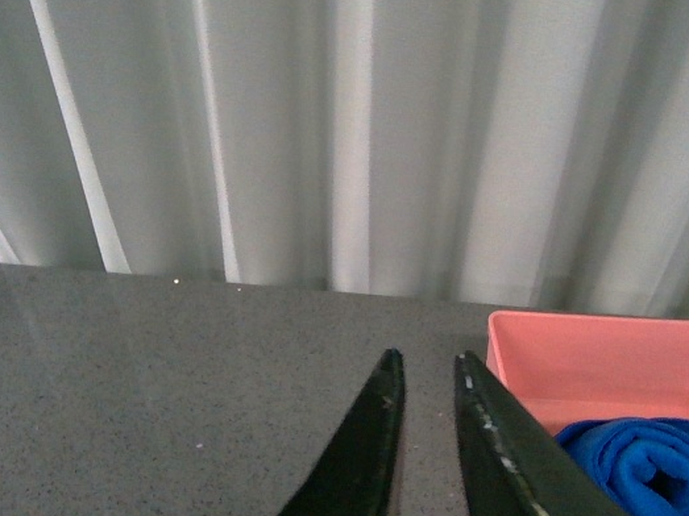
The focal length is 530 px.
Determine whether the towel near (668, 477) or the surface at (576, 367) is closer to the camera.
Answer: The towel near (668, 477).
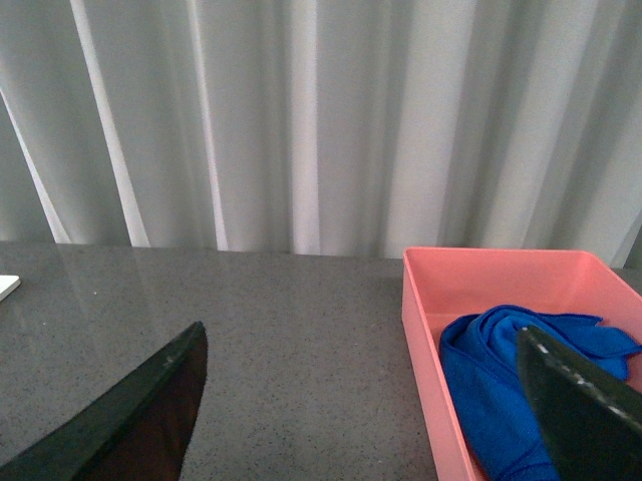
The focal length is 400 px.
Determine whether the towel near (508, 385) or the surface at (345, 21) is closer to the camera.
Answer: The towel near (508, 385).
